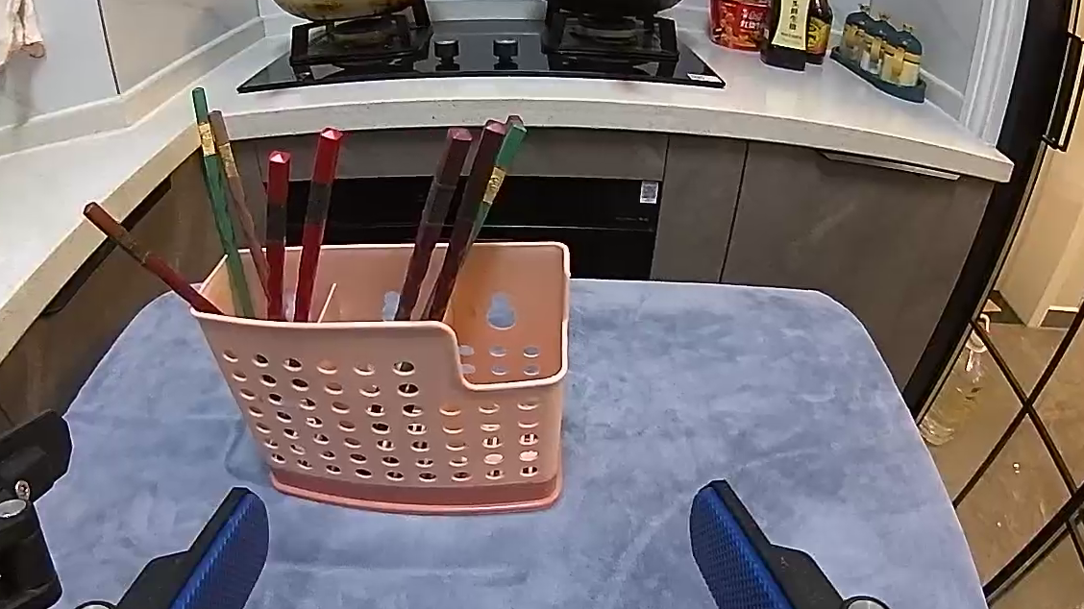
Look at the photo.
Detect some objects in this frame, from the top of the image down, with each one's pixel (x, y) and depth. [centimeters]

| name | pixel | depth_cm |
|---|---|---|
| black gas stove | [408, 44] | 92.7 |
| chopstick | [330, 139] | 19.5 |
| chopstick | [490, 140] | 18.6 |
| chopstick | [446, 178] | 19.6 |
| pink plastic basket | [355, 405] | 29.3 |

